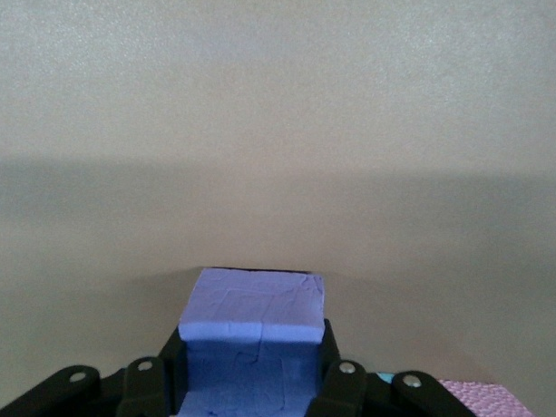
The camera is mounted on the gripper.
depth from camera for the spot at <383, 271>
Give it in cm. 19.3
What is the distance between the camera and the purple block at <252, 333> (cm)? 12.9
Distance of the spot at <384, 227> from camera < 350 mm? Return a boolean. true
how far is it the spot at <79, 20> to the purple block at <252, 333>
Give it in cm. 15.6
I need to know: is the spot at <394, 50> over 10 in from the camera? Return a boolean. false
